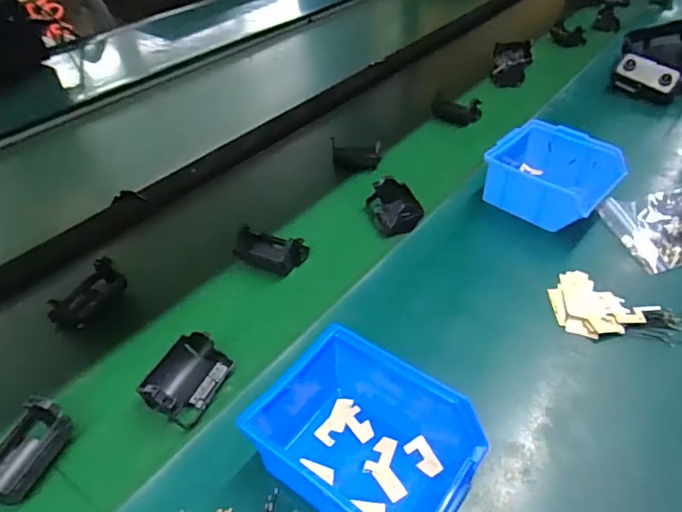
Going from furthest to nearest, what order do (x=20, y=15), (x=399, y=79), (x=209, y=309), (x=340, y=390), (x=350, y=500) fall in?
1. (x=399, y=79)
2. (x=20, y=15)
3. (x=209, y=309)
4. (x=340, y=390)
5. (x=350, y=500)

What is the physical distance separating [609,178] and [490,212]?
0.14m

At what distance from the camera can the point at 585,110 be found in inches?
31.72

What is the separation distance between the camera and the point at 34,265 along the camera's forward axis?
23.29 inches

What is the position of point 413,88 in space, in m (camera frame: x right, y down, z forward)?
(0.192, -0.444, 1.353)

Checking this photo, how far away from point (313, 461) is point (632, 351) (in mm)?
302

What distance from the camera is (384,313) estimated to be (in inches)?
20.30

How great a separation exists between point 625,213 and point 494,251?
161 millimetres

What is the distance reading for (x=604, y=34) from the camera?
990mm

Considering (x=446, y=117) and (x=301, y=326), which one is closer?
(x=301, y=326)

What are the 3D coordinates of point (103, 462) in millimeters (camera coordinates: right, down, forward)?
(-185, 161, 408)

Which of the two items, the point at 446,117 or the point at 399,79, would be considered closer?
the point at 446,117

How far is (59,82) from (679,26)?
1.16 metres

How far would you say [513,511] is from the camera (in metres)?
0.36

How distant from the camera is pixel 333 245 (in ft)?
1.95

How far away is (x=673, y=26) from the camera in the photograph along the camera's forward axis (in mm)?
841

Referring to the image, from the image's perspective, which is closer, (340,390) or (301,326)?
(340,390)

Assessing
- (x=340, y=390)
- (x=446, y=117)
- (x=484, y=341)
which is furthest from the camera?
(x=446, y=117)

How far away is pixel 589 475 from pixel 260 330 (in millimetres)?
312

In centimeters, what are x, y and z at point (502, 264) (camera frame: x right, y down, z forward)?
(17.6, 1.0, 55.1)

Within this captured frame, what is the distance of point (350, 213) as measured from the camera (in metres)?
0.64

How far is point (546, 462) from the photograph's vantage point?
15.19 inches

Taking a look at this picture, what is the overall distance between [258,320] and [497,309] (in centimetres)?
24.1
